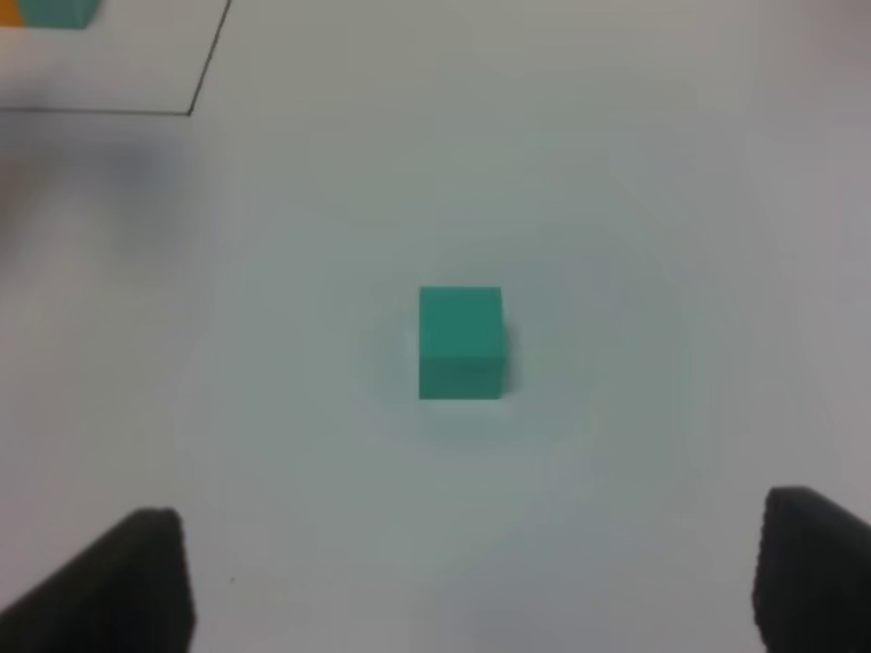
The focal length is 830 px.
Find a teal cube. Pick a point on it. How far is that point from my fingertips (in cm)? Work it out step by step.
Where the fingertips would meet: pixel (455, 533), depth ~ 12.0 cm
Teal cube: pixel (464, 339), depth ~ 38.6 cm
Forward = object depth - fingertip depth = 38.6 - 12.0 = 26.6 cm
Right of the fingertips ~ 1.0 cm
Down from the fingertips ~ -2.4 cm
Straight-line distance = sqrt(forward**2 + right**2 + down**2) = sqrt(26.6**2 + 1.0**2 + (-2.4)**2) = 26.7 cm
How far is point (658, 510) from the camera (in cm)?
37.6
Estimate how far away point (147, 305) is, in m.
0.435
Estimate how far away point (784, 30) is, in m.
0.612
